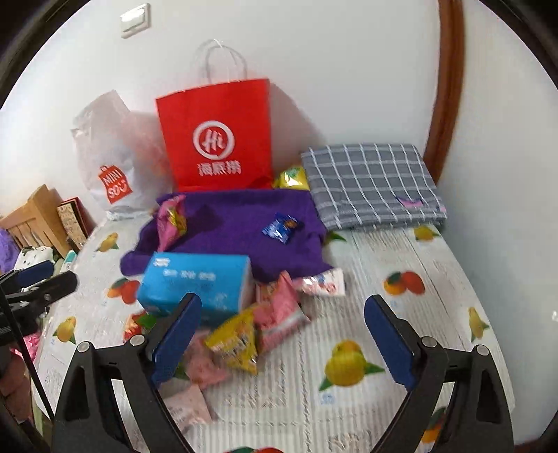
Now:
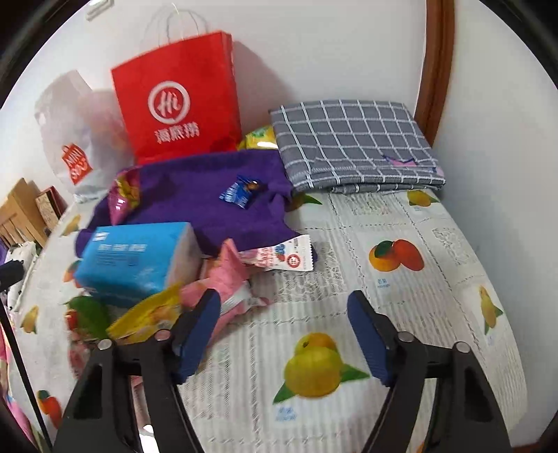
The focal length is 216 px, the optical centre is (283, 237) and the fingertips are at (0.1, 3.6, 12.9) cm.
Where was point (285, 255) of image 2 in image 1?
[325, 284]
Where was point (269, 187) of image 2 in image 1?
[305, 226]
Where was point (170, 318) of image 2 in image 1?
[248, 333]
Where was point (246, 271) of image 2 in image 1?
[299, 297]
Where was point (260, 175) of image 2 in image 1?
[295, 214]
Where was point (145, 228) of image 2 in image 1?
[207, 258]
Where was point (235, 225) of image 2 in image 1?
[279, 257]
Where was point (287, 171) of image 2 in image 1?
[319, 213]
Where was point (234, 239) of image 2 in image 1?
[288, 271]
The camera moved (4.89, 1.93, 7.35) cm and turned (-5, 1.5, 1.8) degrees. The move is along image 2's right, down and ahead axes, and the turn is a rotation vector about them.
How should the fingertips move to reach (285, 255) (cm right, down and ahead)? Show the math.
In image 1: (325, 284)
Lens distortion: small
With the camera's turn undone = (325, 284) rotated by (5, -1.5, -1.8) degrees = (320, 263)
Parallax in x = 320 − 285 = 35 px
Pixels from centre = 320 − 283 = 37 px
Depth = (focal length × move right − pixels from centre × move ahead) ÷ parallax = (216 × 4.89 − 37 × 7.35) ÷ 35 = (1056.24 − 271.95) ÷ 35 = 784.29 ÷ 35 = 22.4 cm
Right of the camera = (x − centre x) × depth ÷ focal length = (285 − 283) × 22.4 ÷ 216 = 0.2 cm
Down from the camera = (y − centre y) × depth ÷ focal length = (255 − 237) × 22.4 ÷ 216 = 1.9 cm
From the fingertips = (right, down, depth) − fingertips = (0.2, 1.9, 22.4) − (0.1, 3.6, 12.9) = (0.1, -1.7, 9.5) cm
If I closed now, would that point be between the fingertips? no
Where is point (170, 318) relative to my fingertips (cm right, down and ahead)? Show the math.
In image 1: (248, 333)
Lens distortion: too large to triangulate
Depth ≈ 14.4 cm
Right of the camera ≈ -8.9 cm
Down from the camera ≈ 6.4 cm
From the fingertips = (right, down, depth) − fingertips = (-8.9, 6.4, 14.4) − (0.1, 3.6, 12.9) = (-9.0, 2.8, 1.5) cm
If I closed now, would that point be between the fingertips? no
